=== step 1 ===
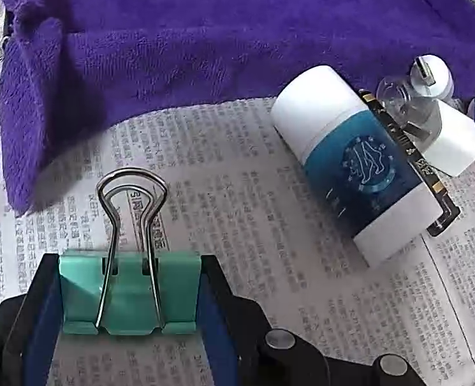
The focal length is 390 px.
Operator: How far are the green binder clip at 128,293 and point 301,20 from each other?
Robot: 186 millimeters.
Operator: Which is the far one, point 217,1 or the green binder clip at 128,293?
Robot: Point 217,1.
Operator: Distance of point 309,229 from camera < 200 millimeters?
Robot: Yes.
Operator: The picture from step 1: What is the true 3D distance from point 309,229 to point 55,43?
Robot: 115 millimeters.
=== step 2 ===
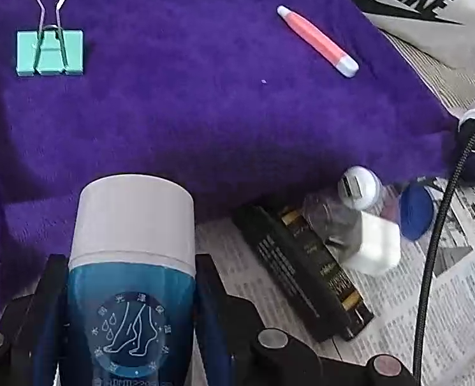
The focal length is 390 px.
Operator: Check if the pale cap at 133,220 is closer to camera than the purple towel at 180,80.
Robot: Yes.
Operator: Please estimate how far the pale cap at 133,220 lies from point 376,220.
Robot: 154 millimeters.
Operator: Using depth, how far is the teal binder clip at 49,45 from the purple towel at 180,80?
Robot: 87 millimeters.
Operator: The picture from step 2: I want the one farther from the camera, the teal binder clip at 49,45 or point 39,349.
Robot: The teal binder clip at 49,45.
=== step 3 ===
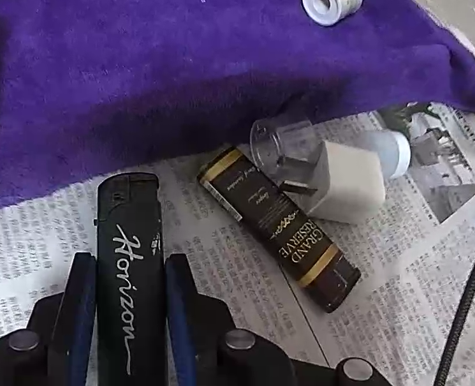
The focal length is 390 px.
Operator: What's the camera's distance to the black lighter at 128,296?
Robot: 111 millimeters.
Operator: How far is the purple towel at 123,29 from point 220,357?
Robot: 166 millimeters.
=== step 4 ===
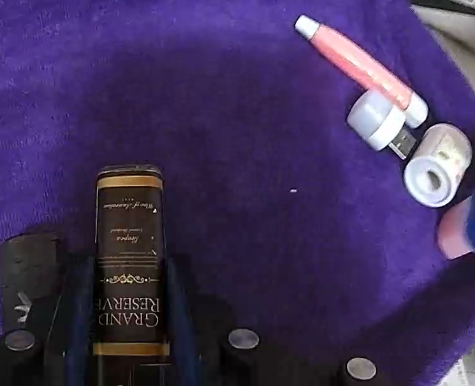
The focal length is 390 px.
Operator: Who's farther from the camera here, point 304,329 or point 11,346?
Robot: Point 304,329.
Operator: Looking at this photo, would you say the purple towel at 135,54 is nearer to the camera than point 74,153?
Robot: No.
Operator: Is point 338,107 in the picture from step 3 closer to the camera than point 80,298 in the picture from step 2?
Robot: No.
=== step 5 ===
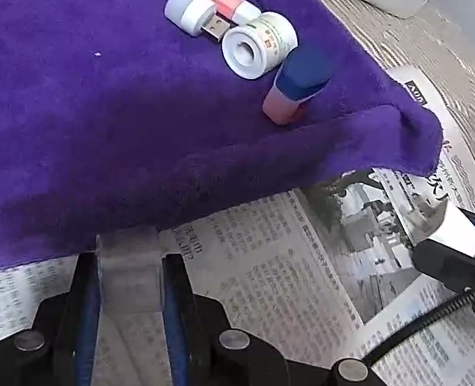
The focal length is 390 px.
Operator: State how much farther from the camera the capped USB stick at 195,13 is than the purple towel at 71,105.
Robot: 33 millimeters.
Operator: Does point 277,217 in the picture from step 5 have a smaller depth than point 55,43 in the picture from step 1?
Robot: No.
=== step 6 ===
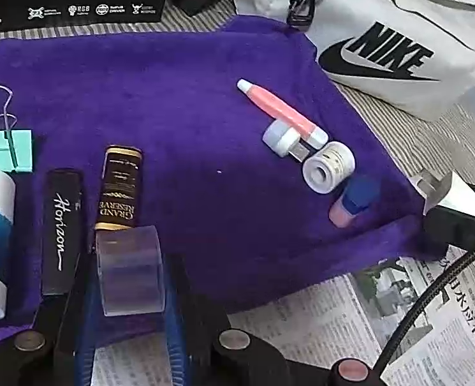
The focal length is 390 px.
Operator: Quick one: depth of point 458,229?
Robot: 193 millimeters.
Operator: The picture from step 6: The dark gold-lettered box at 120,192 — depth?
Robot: 221 millimeters.
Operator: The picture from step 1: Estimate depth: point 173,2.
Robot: 197 millimeters.
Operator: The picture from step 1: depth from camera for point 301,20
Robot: 217 millimeters.
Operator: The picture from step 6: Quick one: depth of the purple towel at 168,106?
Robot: 290 millimeters.
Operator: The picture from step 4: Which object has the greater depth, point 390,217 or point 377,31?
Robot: Point 377,31.
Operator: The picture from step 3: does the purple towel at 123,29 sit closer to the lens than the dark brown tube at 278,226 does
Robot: No.
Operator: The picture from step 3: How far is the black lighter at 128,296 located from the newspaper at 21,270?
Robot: 46 millimeters.
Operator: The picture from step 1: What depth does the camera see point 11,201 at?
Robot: 112 millimeters.
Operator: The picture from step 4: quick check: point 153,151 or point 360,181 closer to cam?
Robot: Point 153,151.
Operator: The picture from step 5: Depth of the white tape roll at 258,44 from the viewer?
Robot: 185 millimeters.
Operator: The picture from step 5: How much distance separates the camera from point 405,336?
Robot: 175 millimeters.
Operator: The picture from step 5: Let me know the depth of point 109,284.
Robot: 111 millimeters.
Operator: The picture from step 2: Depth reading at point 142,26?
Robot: 262 millimeters.
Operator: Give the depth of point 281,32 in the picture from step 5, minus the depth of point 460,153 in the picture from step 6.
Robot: -245 millimeters.
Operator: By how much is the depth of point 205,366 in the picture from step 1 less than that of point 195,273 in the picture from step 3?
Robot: 28 millimeters.
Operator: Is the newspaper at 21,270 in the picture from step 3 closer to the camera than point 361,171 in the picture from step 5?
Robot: Yes.
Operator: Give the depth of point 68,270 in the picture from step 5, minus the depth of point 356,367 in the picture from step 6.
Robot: 56 millimeters.
